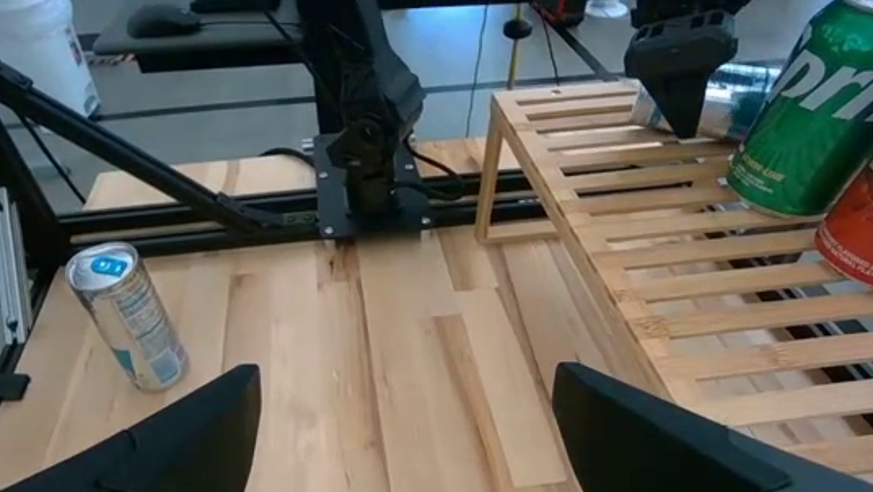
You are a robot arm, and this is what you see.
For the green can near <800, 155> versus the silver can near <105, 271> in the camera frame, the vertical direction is up.
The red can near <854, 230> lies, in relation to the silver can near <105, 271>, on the right side of it in the image.
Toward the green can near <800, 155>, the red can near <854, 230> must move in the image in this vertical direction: up.
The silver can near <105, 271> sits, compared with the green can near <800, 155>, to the left in the photo.
